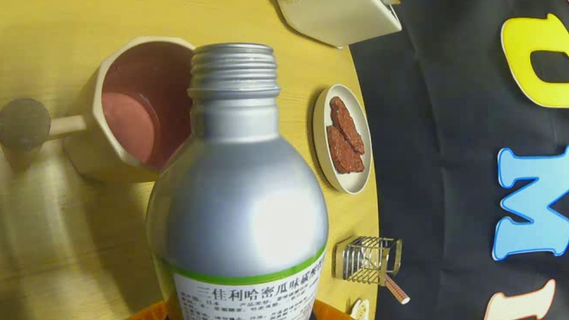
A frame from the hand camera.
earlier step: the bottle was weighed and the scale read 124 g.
Operator: What's the camera's distance to the spot at <134, 106>? Give it in centimetres.
Robot: 22.7 centimeters
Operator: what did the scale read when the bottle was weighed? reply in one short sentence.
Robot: the scale read 124 g.
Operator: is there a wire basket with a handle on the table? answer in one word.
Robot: yes
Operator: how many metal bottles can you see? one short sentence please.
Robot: there is one metal bottle.
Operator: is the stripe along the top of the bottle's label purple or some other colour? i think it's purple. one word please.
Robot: green
Operator: What's farther from the viewpoint: the silver metal bottle at <237, 214> or the spot at <30, 42>?
Robot: the spot at <30, 42>
